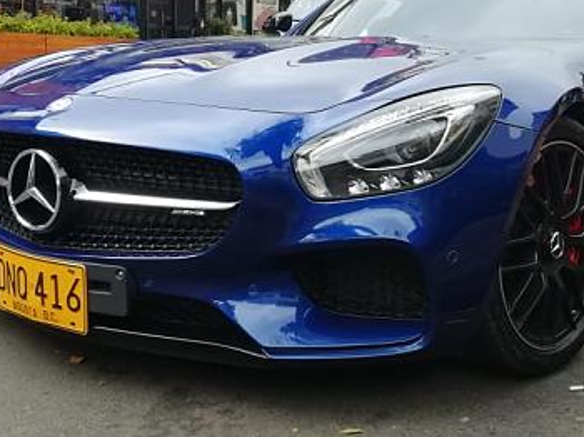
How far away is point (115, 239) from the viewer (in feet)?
7.50

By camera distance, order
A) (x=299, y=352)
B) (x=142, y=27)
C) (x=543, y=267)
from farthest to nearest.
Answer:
(x=142, y=27), (x=543, y=267), (x=299, y=352)

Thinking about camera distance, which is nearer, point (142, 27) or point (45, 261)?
point (45, 261)

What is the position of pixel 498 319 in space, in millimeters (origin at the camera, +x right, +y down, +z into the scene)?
(561, 274, 2295)

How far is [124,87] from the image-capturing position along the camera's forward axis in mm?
2482

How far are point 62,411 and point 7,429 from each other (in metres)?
0.15

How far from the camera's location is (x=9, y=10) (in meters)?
17.1

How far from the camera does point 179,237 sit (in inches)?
87.0

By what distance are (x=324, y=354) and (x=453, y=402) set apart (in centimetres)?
46

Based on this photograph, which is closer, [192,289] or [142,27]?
[192,289]

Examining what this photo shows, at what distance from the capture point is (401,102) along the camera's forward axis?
2170 mm

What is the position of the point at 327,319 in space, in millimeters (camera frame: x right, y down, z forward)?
(91, 254, 2136)

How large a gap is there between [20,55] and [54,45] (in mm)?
722

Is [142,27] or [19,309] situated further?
[142,27]

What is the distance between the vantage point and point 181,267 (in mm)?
2163

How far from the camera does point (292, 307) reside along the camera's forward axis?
212 centimetres

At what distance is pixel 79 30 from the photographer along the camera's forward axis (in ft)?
51.3

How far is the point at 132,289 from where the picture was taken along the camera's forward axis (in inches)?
87.3

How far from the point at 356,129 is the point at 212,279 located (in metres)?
0.53

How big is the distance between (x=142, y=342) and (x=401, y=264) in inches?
28.3

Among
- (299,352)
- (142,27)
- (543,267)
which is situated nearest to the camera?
(299,352)

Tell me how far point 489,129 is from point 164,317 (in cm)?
99

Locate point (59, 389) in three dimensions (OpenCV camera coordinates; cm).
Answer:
(-65, 48, 239)
